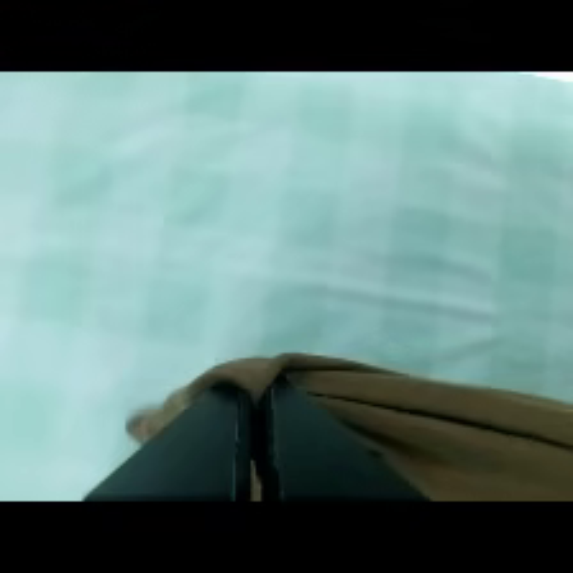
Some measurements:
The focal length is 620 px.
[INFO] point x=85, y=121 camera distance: 269mm.
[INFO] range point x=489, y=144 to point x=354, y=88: 67mm.
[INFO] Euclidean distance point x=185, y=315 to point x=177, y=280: 16mm.
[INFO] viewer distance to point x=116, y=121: 269mm.
